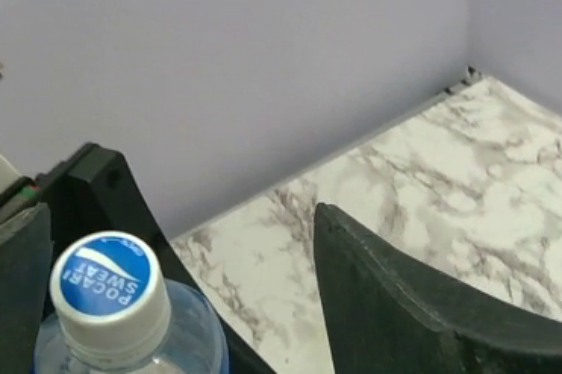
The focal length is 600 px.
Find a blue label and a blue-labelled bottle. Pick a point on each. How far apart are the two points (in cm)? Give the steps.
Blue label: pixel (105, 273), depth: about 16.0 cm
Blue-labelled bottle: pixel (132, 373), depth: about 17.5 cm
Difference in the image plane: about 3.3 cm
Depth difference = 17.5 - 16.0 = 1.5 cm
Distance = sqrt(difference in the image plane^2 + depth difference^2) = sqrt(3.3^2 + 1.5^2) = 3.6 cm
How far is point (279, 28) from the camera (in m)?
0.713
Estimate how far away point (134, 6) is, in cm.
61.8
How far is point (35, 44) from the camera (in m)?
0.596
